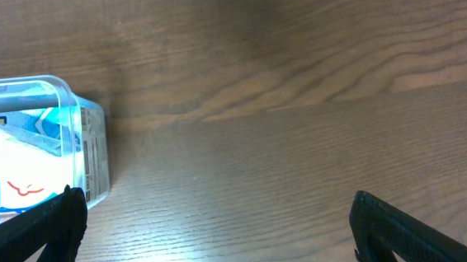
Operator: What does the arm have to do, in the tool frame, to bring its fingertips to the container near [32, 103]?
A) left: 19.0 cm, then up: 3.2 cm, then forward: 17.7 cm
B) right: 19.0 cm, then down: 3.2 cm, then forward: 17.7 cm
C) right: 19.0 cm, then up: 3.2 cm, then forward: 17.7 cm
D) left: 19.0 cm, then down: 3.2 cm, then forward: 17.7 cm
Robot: D) left: 19.0 cm, then down: 3.2 cm, then forward: 17.7 cm
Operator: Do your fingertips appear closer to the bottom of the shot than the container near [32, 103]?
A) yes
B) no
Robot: A) yes
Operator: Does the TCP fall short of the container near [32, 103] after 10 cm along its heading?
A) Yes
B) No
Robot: A) Yes
